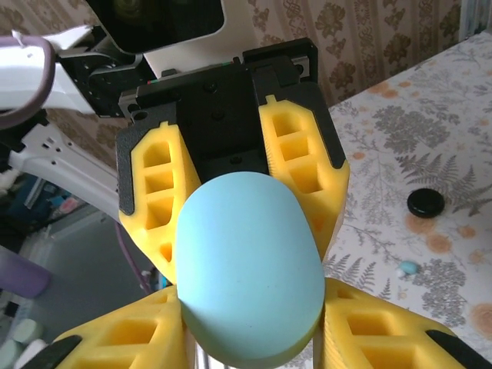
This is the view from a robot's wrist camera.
In image terms, the vertical direction the tiny teal earbud at [409, 267] must move to reach the small black round earbud at [427, 204] is up.
The gripper backs away from the tiny teal earbud at [409, 267] by moving to the left.
To line the small black round earbud at [427, 204] up with the gripper, the robot's other arm would have to move it in this image to the left.
